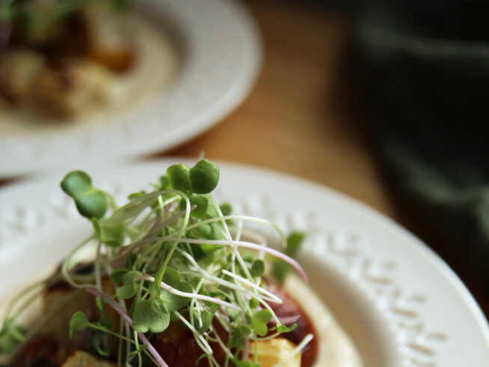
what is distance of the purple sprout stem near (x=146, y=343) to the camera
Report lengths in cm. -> Estimated at 34.6 centimetres.
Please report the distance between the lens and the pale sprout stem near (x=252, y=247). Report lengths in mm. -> It's about 364 millimetres away.
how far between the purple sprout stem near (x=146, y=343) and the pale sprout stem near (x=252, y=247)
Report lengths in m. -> Best guess: 0.049 metres.
